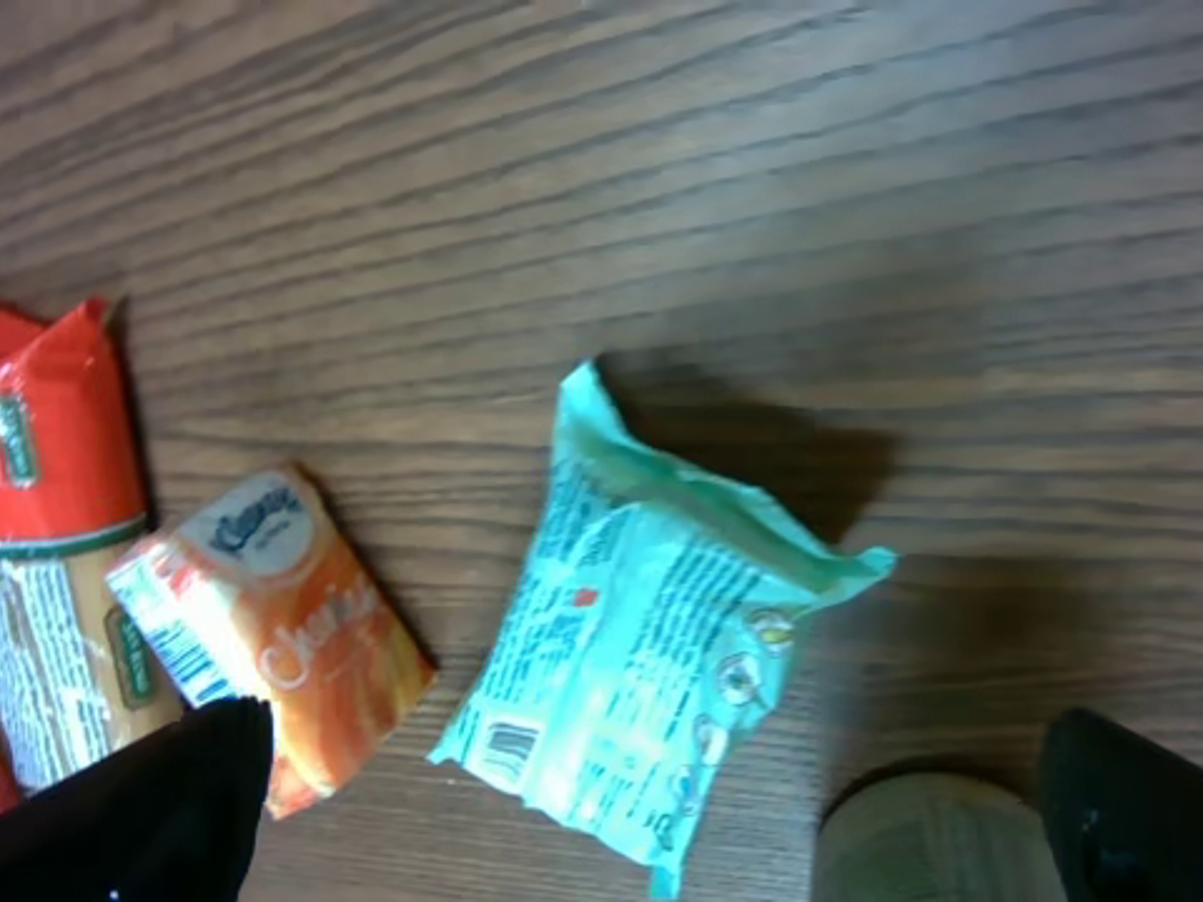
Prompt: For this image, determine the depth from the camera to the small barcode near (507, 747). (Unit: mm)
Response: about 211mm

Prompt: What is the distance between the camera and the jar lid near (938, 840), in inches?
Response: about 7.1in

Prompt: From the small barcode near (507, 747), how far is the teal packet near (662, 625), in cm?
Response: about 5.9cm

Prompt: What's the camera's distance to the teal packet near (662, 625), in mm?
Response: about 190mm

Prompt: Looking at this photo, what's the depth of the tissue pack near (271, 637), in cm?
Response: about 19.0cm

